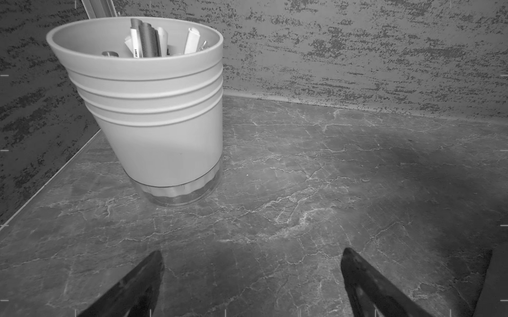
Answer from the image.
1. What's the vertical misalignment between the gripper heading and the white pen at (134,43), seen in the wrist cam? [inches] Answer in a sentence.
Viewed through the wrist-mounted camera, the white pen at (134,43) is displaced vertically from the gripper's boresight by 4.0 in up.
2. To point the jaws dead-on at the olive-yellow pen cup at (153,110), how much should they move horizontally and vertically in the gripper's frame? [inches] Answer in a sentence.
The gripper is lined up with the olive-yellow pen cup at (153,110) once it moves 2.6 in to the left and 2.4 in up.
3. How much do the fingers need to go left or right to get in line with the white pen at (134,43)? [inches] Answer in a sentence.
Seen from the wrist camera, the white pen at (134,43) is offset from the fingertips by 4.0 in to the left.
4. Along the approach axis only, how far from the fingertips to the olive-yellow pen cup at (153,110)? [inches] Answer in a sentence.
In the pointing direction, the distance still to close between the jaws and the olive-yellow pen cup at (153,110) is 2.4 in.
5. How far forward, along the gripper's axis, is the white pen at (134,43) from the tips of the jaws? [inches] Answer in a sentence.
Along the gripper's pointing direction, the white pen at (134,43) lies ahead of the fingertips by 4.8 in.
